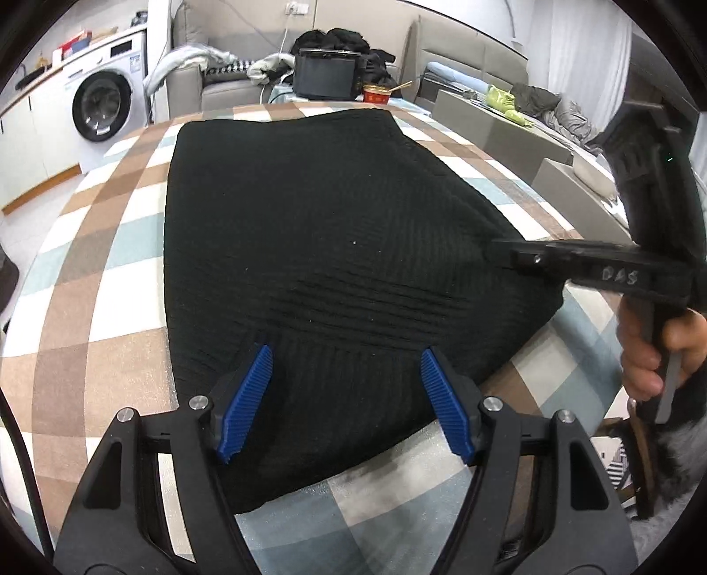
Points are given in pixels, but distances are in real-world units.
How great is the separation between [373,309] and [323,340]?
3.3cm

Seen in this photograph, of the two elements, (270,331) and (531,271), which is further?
(531,271)

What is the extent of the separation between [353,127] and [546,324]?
31.0cm

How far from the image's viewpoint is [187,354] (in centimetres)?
11.9

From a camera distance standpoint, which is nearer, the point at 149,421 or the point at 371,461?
the point at 149,421

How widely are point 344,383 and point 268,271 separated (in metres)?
0.08

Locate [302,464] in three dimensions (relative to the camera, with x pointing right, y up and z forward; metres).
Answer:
(-0.018, -0.077, 0.095)

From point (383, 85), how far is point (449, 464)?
62.57 inches

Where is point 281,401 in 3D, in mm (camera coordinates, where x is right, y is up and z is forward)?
(-29, -55, 115)

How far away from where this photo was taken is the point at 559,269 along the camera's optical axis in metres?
0.14

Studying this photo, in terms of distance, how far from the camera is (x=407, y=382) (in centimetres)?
12.7

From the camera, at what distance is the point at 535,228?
0.936 ft

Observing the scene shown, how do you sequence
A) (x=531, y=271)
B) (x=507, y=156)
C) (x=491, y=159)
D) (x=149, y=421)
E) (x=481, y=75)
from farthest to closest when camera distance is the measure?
(x=481, y=75)
(x=507, y=156)
(x=491, y=159)
(x=531, y=271)
(x=149, y=421)

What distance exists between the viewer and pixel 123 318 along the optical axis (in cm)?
13.9

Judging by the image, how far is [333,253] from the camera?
175 millimetres

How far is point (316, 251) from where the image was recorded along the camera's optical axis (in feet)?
0.57

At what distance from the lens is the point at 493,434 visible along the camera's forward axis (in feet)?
0.19
